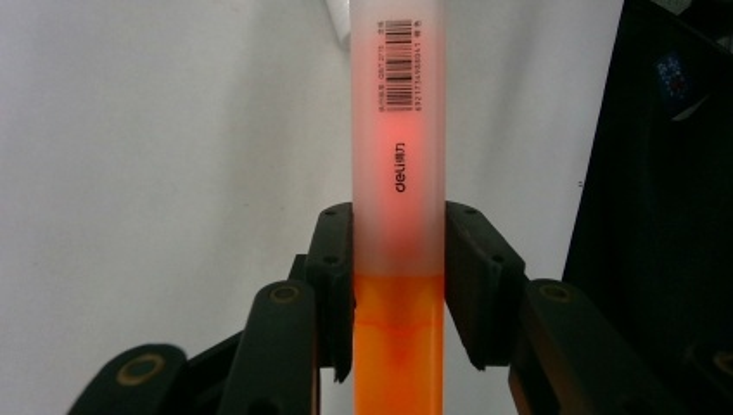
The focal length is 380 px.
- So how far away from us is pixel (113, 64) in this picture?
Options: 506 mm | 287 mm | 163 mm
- 163 mm
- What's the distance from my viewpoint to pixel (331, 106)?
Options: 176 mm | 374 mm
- 176 mm
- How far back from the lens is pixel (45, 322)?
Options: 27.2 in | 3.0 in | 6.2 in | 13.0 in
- 6.2 in
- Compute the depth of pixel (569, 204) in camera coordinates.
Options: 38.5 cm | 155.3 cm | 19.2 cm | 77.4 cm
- 19.2 cm
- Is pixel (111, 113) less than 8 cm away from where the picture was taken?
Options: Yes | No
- No
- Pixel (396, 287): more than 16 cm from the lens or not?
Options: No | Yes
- No
